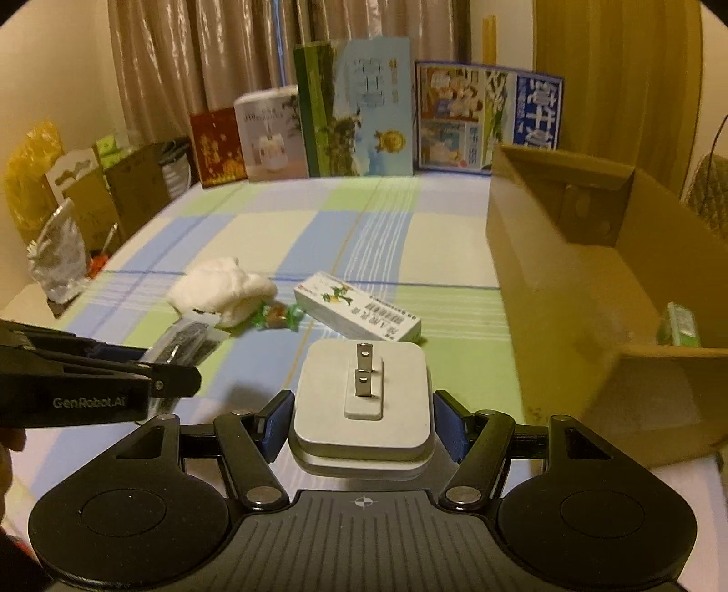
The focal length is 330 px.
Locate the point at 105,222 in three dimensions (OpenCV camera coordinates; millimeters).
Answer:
(-949, -343, 960)

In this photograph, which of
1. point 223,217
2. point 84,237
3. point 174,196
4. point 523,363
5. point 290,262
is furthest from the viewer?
point 174,196

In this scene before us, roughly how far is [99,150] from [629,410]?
177.7cm

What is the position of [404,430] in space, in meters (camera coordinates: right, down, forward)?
(0.015, 0.041, 0.115)

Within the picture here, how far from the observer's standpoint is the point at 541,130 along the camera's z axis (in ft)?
1.665

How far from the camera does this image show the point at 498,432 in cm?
8.3

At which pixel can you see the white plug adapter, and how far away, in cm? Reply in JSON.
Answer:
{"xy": [362, 394], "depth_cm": 12.3}

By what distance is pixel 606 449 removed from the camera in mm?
64

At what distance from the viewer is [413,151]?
0.583 meters

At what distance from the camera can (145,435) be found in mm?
72

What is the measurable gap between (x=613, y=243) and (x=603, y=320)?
389 mm

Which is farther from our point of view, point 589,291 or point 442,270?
point 442,270

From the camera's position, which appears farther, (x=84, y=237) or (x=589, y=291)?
(x=84, y=237)

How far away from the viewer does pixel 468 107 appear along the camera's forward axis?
522 millimetres

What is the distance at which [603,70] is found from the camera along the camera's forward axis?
0.451 m

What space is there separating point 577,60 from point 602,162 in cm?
39.7

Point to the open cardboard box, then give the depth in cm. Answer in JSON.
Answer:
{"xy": [592, 292], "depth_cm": 13.3}

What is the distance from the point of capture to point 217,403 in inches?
10.23

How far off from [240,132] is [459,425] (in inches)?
26.43
